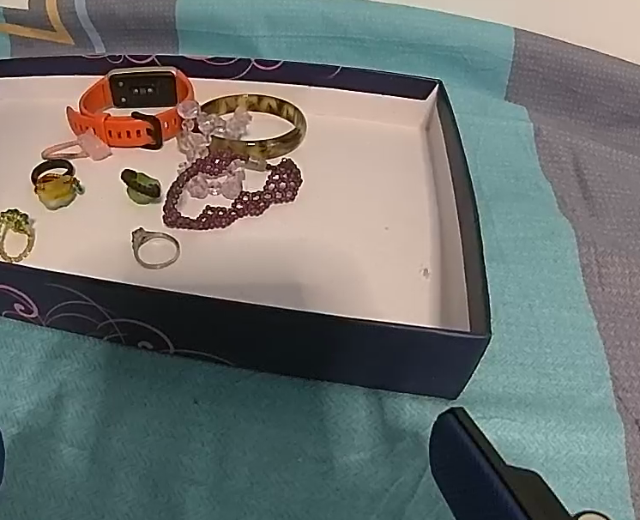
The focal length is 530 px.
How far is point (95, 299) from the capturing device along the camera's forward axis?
152mm

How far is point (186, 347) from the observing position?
0.162m

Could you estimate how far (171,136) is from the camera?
26.4 centimetres

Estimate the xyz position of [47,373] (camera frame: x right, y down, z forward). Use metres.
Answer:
(-0.090, 0.039, 0.156)

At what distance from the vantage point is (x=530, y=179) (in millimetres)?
268

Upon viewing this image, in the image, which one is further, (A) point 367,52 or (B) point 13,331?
(A) point 367,52

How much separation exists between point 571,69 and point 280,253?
28.9 centimetres

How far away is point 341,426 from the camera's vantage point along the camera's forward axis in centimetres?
15.5

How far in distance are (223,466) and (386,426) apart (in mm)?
51

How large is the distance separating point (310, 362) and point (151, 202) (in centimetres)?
11.4

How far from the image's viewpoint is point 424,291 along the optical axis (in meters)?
0.201

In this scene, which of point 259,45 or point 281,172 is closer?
point 281,172

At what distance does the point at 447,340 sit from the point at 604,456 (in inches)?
2.96

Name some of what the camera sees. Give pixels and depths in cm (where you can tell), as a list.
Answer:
- green-stone gold ring (13, 232)
- silver ring (157, 247)
- orange watch (124, 112)
- dark blue shallow box (176, 319): 15.3 cm
- brown bangle (259, 126)
- purple bead bracelet (236, 193)

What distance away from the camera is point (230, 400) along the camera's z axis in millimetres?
158

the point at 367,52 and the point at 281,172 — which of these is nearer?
the point at 281,172

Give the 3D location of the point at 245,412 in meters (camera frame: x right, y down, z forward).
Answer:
(-0.022, 0.047, 0.155)

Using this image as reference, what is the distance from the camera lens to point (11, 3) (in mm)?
369
